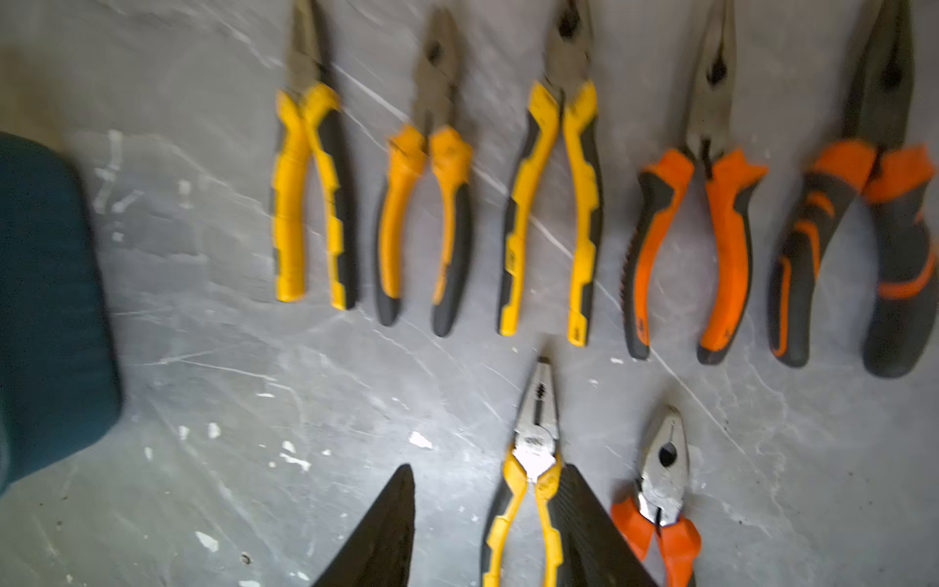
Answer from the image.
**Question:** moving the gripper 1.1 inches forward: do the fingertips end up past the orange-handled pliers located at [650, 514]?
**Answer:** nope

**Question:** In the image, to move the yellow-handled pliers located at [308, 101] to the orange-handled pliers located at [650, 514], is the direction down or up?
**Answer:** down

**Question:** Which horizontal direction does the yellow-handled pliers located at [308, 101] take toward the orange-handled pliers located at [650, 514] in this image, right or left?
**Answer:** right

